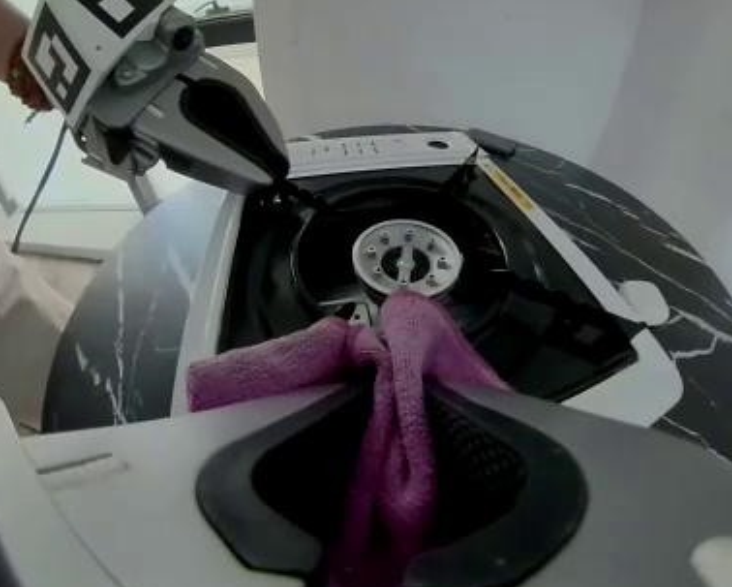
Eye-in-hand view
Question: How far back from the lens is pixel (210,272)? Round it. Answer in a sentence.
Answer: The camera sees pixel (210,272) at a depth of 17 centimetres.

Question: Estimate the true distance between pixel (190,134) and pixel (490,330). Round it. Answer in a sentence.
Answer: From pixel (190,134) to pixel (490,330) it is 21 centimetres.

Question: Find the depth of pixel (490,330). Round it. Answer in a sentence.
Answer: The estimated depth of pixel (490,330) from the camera is 14 centimetres.

